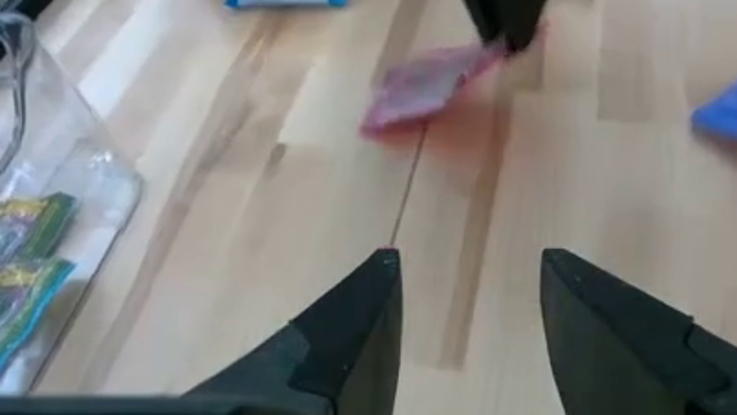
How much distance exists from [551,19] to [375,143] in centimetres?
13.1

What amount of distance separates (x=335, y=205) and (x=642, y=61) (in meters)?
0.18

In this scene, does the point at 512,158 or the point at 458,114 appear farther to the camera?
the point at 458,114

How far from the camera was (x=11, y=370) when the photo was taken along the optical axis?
0.973 ft

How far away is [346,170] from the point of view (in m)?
0.32

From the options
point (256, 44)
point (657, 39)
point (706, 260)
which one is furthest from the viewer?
point (256, 44)

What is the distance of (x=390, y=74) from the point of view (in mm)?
351

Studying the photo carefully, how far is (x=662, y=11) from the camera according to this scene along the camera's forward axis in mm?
318

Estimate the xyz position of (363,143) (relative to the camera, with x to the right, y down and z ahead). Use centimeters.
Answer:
(-0.2, -3.5, 32.6)

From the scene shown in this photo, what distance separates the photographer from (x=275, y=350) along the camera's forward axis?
7.0cm

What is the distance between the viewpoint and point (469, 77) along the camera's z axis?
320mm

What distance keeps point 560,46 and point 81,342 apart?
0.968ft

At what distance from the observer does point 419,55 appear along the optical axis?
0.35 meters

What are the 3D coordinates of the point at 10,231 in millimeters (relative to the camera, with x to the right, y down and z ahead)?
(-195, 12, 340)

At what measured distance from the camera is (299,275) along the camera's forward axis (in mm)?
290

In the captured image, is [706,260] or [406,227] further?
[406,227]

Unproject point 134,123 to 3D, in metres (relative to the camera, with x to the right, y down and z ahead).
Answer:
(-0.149, -0.054, 0.389)

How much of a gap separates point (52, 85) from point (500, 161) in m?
0.22

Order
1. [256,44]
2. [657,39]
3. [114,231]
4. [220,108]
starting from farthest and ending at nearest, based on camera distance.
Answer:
[256,44], [220,108], [114,231], [657,39]

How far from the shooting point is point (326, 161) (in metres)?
0.33

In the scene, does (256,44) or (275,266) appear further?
(256,44)

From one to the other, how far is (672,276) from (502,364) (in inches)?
3.12

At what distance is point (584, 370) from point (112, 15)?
0.49 metres
